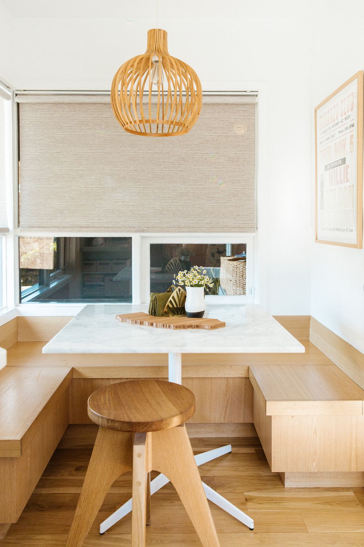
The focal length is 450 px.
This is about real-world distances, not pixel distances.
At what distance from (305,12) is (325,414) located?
2.42 metres

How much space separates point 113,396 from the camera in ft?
5.48

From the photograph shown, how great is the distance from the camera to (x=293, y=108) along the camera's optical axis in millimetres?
3000

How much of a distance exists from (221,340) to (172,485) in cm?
81

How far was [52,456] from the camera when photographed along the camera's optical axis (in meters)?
2.32

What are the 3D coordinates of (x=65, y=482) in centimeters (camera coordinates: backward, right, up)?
(-208, -54, -96)

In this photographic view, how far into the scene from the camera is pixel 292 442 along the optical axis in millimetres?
2006

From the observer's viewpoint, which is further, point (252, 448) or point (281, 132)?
point (281, 132)

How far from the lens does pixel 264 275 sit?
10.1ft

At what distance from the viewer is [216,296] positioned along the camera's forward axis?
3154mm

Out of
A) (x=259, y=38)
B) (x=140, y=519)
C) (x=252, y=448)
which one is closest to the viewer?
(x=140, y=519)

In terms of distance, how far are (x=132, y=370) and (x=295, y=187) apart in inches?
64.0

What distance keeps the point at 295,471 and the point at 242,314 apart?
790mm

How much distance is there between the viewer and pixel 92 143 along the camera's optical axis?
3.00 m

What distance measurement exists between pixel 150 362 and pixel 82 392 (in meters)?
0.40

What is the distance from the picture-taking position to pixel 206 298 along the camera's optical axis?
3.14 metres

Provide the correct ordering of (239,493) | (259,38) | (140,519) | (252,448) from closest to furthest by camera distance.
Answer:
(140,519) < (239,493) < (252,448) < (259,38)

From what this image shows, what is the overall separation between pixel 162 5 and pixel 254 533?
2858 mm

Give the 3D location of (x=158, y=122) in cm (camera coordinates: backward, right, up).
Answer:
(-179, -9, 60)

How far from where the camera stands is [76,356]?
2.66m

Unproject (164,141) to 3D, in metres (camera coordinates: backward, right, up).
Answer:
(-3.00, -0.12, 0.88)

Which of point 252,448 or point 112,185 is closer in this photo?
point 252,448

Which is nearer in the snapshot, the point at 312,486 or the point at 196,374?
the point at 312,486
